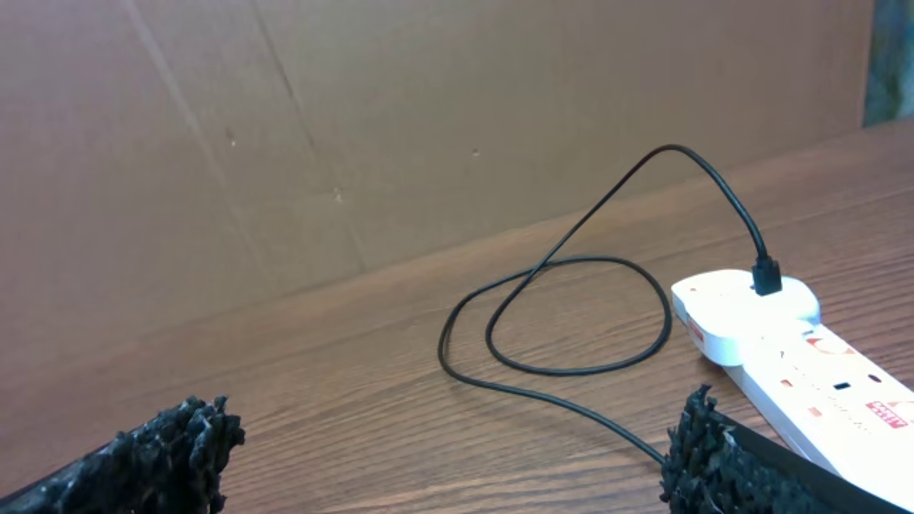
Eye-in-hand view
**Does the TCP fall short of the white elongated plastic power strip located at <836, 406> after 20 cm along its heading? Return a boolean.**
false

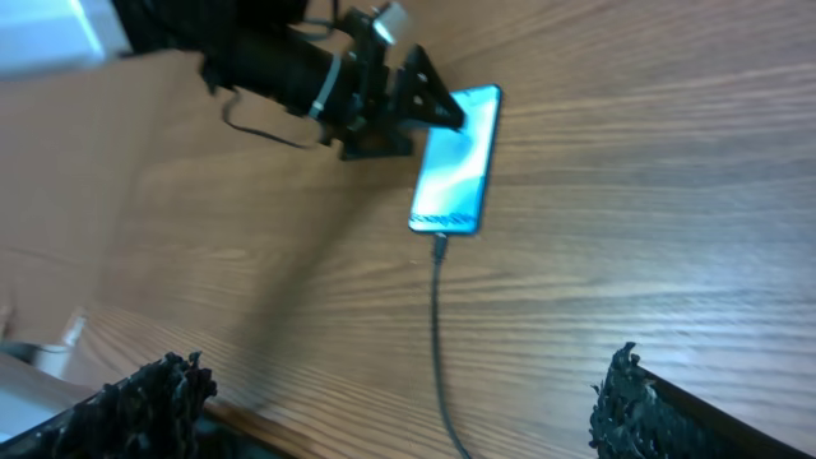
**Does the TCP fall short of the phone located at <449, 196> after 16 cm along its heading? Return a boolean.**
true

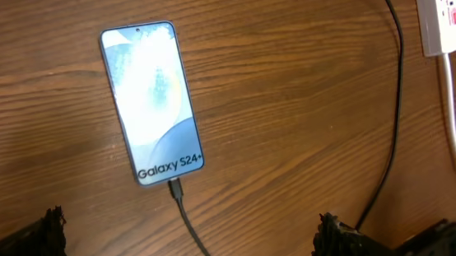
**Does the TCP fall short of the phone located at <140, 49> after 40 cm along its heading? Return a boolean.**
false

